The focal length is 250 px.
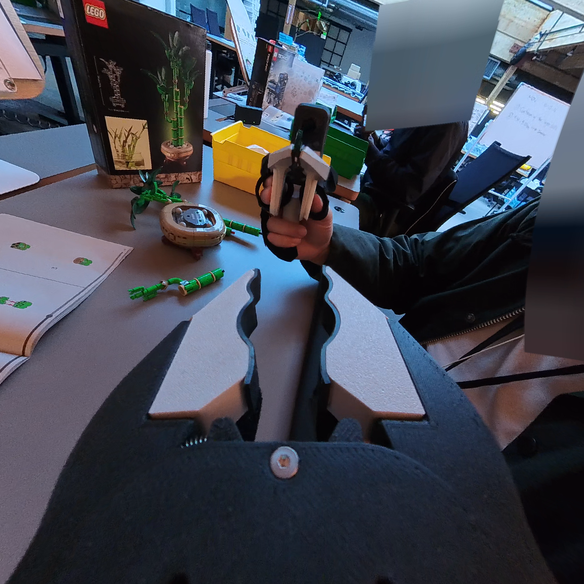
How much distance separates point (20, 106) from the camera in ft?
6.54

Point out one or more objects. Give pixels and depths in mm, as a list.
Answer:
- yellow bin (240, 158): 569 mm
- leafy bamboo stalk (151, 196): 424 mm
- black set box (142, 95): 411 mm
- short stalk segment (241, 226): 472 mm
- open instruction booklet (47, 278): 297 mm
- dark sleeve (426, 268): 424 mm

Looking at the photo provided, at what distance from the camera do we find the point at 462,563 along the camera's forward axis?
3.8cm

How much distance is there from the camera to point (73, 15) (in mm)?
316

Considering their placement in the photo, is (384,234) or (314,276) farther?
(384,234)

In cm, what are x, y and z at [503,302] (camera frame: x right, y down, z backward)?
(27.0, 1.3, -31.3)

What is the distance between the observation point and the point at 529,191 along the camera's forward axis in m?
3.42

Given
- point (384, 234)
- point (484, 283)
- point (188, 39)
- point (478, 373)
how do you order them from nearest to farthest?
point (478, 373) → point (484, 283) → point (188, 39) → point (384, 234)

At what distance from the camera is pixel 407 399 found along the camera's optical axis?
66mm

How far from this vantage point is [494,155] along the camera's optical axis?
1.15 m

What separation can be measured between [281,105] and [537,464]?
1686mm

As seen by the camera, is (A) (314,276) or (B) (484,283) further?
(A) (314,276)

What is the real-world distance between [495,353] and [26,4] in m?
2.93

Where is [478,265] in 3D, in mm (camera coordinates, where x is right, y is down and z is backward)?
(279, -39, -367)

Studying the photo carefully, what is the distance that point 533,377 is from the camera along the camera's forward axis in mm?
251

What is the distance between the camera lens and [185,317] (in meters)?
0.32

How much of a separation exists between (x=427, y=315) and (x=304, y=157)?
0.32 meters

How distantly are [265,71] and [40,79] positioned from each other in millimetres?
1006
